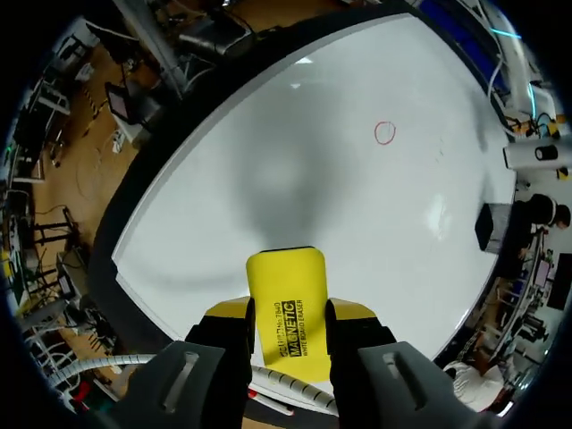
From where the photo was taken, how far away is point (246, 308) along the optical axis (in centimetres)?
8.7

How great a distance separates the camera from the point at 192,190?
17.7cm

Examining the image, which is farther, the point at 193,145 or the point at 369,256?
the point at 369,256

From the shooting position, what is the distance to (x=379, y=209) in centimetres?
19.6

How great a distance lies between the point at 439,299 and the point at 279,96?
0.376 m

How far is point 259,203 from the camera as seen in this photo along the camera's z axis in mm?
184

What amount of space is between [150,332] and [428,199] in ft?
1.426

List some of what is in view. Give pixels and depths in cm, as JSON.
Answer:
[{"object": "yellow eraser", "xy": [283, 276], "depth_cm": 10.1}]

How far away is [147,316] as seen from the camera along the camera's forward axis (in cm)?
17.9

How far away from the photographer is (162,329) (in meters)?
0.182

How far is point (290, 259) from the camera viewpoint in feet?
0.335

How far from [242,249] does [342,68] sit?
0.256m

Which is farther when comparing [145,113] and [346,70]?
[145,113]

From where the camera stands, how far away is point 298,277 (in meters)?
0.101

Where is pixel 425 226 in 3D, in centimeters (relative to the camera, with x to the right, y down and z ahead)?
(18.0, 1.1, 20.4)

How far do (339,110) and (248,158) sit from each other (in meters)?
0.116

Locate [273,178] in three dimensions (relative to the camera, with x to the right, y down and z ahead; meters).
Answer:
(-0.017, -0.040, 0.183)
